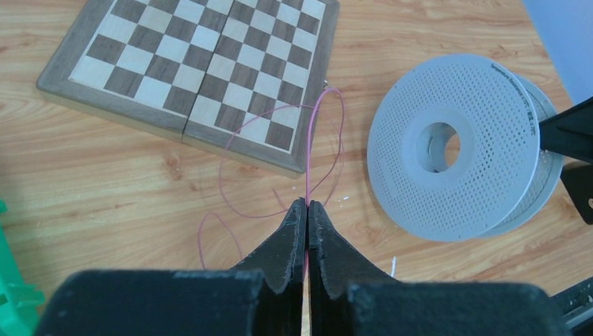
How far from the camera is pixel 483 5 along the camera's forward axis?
2.249 ft

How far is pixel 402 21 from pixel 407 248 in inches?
15.32

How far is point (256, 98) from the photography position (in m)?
0.41

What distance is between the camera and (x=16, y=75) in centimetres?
36.1

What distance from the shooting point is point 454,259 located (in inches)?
18.10

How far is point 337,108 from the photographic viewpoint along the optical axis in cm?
47.8

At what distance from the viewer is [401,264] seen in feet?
1.42

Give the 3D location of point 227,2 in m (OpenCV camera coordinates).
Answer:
(-0.089, -0.214, 0.446)

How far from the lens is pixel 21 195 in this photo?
328 millimetres

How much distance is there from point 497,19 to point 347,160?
51.1 cm

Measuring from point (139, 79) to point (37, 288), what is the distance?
22.1cm

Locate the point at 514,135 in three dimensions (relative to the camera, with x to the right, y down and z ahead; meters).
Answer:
(0.201, -0.030, 0.306)

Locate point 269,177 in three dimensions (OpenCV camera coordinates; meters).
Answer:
(-0.032, 0.011, 0.413)

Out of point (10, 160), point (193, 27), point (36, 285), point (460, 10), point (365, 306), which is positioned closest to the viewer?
point (365, 306)

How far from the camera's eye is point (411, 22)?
59.1 cm

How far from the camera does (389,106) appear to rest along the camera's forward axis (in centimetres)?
41.7

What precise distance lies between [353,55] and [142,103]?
0.31 m

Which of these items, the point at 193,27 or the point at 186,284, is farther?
the point at 193,27

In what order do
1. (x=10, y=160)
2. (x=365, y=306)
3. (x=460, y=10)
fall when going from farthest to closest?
1. (x=460, y=10)
2. (x=10, y=160)
3. (x=365, y=306)

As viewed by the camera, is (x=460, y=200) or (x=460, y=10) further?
(x=460, y=10)

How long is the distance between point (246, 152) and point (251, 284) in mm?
358

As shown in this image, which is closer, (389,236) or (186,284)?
(186,284)

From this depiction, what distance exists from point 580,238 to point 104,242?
705mm
